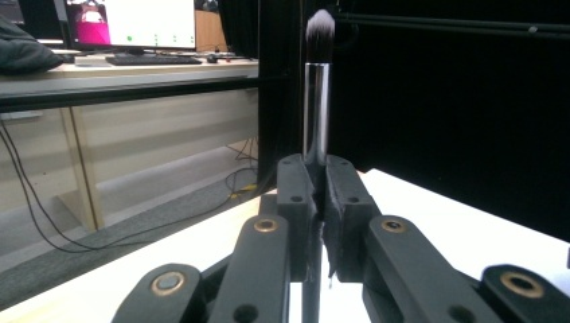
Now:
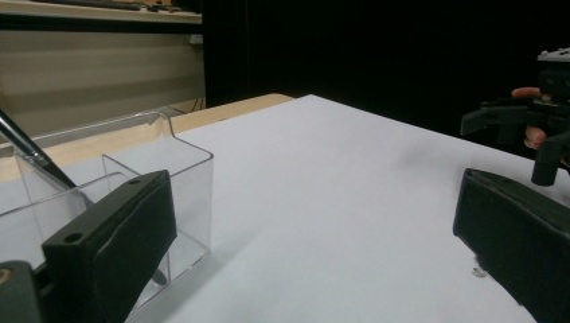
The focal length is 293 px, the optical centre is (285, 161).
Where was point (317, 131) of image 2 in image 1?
hidden
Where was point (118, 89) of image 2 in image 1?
[179, 135]
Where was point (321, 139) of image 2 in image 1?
hidden
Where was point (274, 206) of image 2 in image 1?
out of view
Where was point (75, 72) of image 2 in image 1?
[144, 122]
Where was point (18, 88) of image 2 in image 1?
[98, 140]
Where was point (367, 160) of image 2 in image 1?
hidden
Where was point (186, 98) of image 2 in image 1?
[239, 139]
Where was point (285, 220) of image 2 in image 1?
out of view
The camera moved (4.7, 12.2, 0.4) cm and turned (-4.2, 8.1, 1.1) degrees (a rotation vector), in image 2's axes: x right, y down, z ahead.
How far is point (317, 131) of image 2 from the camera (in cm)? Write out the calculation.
Match in image 1: hidden, so can't triangulate
Depth ≈ 49.8 cm
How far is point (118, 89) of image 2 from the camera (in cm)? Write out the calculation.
Match in image 1: (179, 135)
Lens distortion: small
Without the rotation = (179, 135) rotated by (4.2, -8.1, -1.1) degrees = (127, 113)
Shift in y = 113 - 89 = 24 px
Pixels from centre = 113 - 161 = -48 px
Depth = (focal length * move down - pixels from centre * move ahead) / shift = (293 * 12.2 - (-48) * 0.4) / 24 = (3574.6 - (-19.2)) / 24 = 3593.8 / 24 = 149.7 cm
